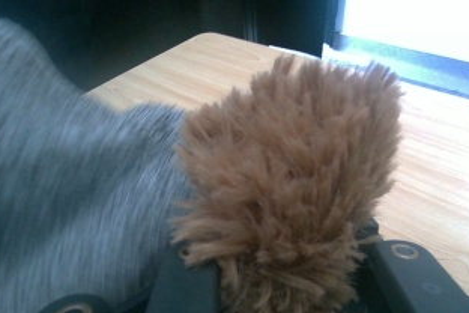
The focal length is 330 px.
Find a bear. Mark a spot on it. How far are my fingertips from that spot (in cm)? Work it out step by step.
Where the fingertips would meet: at (276, 199), depth: about 11.2 cm
Bear: at (293, 166), depth: about 7.3 cm
Ahead = object depth - fingertip depth = 7.3 - 11.2 = -3.9 cm
Right of the fingertips: about 0.1 cm
Down from the fingertips: about -1.0 cm
Total distance = sqrt(ahead^2 + right^2 + down^2) = sqrt((-3.9)^2 + 0.1^2 + (-1.0)^2) = 4.0 cm
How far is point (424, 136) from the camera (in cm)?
31.9
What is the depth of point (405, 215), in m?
0.255
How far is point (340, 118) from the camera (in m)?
0.074
